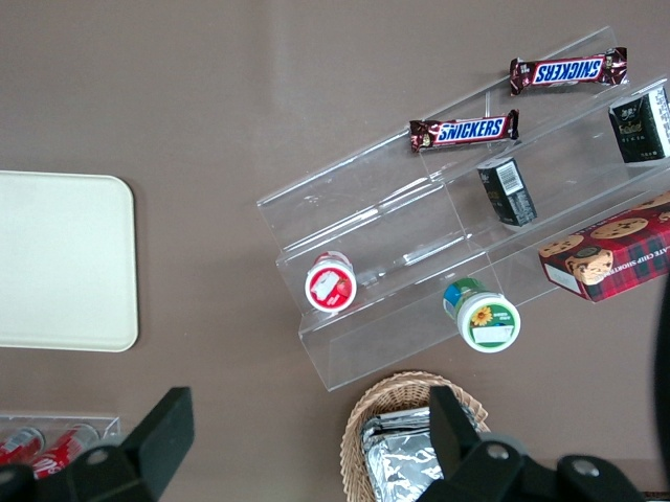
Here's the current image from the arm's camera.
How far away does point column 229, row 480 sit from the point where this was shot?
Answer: I'd estimate 63.7 cm.
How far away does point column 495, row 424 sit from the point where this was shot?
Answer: I'd estimate 62.7 cm.
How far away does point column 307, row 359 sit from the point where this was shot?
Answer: I'd estimate 60.2 cm.
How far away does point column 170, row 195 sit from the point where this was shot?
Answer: I'd estimate 56.6 cm.
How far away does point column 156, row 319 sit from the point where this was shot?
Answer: I'd estimate 59.8 cm.
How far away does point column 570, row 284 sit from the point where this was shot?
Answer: I'd estimate 39.3 cm.
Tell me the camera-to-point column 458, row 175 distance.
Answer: About 54.6 cm from the camera.
